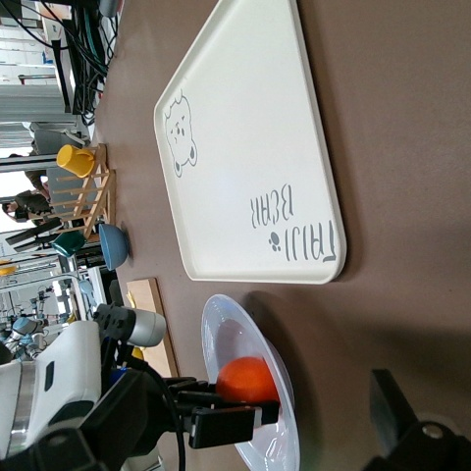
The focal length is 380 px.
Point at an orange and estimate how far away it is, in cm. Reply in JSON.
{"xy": [245, 379], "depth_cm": 38.3}
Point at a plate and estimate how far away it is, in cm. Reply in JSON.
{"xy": [230, 319], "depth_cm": 43.4}
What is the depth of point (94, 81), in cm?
96.8
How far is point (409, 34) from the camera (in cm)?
20.5
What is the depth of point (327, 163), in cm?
27.3
